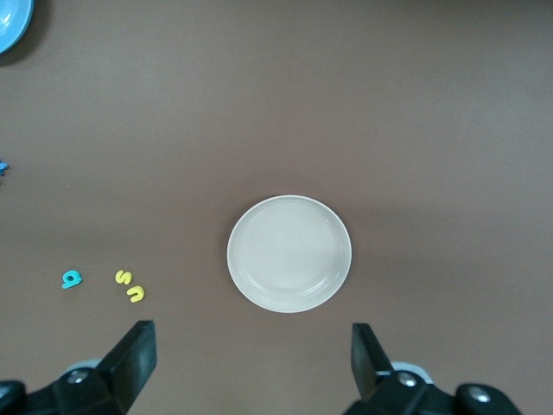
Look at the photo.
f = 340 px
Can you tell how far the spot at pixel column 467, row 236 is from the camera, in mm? 551 mm
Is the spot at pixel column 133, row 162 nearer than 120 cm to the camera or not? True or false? true
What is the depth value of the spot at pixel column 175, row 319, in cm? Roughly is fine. 58 cm
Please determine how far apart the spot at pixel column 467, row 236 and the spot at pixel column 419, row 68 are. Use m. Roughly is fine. 0.28 m
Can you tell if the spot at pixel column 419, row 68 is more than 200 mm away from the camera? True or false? true
